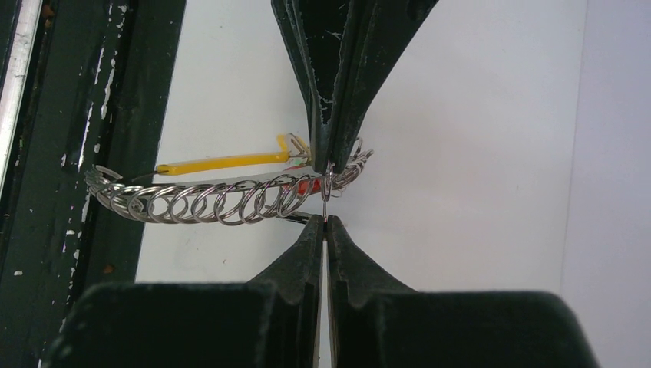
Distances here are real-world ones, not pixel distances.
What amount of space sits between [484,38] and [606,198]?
14.45 inches

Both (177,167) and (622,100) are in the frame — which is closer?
(177,167)

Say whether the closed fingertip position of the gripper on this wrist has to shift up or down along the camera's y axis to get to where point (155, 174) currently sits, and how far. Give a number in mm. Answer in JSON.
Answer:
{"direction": "up", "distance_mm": 25}

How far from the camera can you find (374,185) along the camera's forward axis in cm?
38.7

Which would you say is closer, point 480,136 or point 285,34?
point 285,34

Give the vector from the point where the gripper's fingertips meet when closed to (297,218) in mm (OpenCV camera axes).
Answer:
(-30, 18, 188)

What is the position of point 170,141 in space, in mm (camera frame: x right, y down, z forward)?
(-133, -36, 277)

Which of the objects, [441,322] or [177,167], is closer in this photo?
[441,322]

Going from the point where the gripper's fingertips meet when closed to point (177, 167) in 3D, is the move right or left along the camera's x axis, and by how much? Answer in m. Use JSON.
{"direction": "left", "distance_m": 0.126}

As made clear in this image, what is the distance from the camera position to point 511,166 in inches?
20.75

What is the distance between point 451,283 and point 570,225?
336mm

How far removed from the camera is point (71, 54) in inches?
9.50

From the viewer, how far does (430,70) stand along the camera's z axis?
43.2 cm

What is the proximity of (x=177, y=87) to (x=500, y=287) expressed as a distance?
527 millimetres

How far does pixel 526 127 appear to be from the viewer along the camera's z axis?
54.8cm

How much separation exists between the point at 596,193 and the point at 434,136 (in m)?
0.39

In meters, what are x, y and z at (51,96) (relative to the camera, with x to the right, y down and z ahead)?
(-0.200, -0.063, 0.235)

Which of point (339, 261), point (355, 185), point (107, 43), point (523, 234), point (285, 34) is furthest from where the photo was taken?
point (523, 234)

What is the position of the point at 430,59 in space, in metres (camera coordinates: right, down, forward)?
(0.134, -0.164, 0.432)

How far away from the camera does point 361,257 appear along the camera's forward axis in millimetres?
96

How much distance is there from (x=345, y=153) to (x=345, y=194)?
0.23 metres

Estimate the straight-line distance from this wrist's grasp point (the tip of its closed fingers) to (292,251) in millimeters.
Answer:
51

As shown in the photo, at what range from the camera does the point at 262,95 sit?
1.040 ft

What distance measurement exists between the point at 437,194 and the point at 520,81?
26.6cm

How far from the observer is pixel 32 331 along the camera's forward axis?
0.758ft

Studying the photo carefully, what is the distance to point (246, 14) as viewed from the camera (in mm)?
308

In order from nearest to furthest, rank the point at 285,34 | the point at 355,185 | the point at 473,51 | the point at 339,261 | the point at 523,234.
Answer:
the point at 339,261 < the point at 285,34 < the point at 355,185 < the point at 473,51 < the point at 523,234
